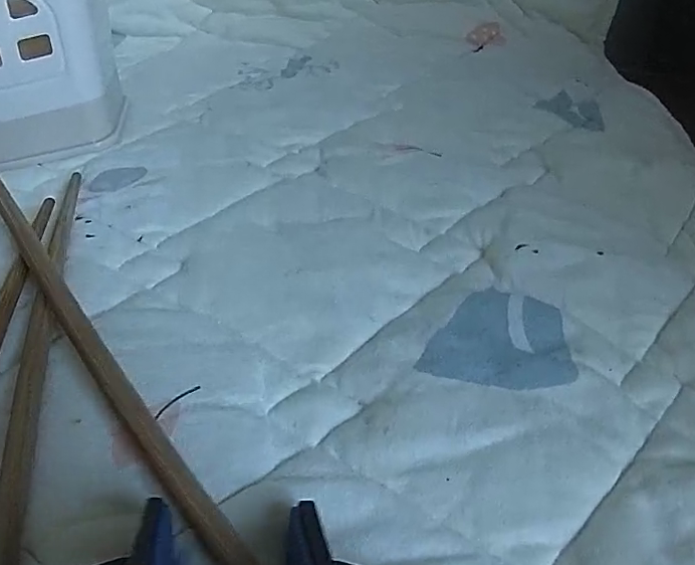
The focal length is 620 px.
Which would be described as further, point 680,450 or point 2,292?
point 2,292

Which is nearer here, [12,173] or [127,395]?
[127,395]

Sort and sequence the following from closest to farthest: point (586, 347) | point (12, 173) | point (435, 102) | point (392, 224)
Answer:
point (586, 347) → point (392, 224) → point (12, 173) → point (435, 102)

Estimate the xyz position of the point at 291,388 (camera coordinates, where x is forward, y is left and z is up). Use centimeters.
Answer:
(15.3, 1.4, -2.6)

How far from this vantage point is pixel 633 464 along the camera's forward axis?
13.8 cm

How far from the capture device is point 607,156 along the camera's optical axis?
0.260m

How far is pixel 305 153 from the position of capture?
248 mm

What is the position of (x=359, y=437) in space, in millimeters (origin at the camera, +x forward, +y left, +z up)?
(142, -3, -36)

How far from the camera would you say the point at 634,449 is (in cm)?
14.2

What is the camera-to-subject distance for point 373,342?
167mm

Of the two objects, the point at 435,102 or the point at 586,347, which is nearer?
the point at 586,347

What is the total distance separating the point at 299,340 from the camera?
167mm

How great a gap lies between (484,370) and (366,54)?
23.7 centimetres

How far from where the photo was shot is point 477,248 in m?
0.201

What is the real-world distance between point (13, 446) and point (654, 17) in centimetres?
45.1

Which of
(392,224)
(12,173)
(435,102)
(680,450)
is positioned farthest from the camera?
(435,102)

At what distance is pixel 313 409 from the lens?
0.486ft

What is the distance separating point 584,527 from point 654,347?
0.067 m

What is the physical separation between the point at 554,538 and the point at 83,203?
7.64 inches

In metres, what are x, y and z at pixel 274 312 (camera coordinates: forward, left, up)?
(0.174, 0.021, -0.008)

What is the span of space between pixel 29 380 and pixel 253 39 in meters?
0.270

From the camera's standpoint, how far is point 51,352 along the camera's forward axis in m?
0.157

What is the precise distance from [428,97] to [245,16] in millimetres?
130
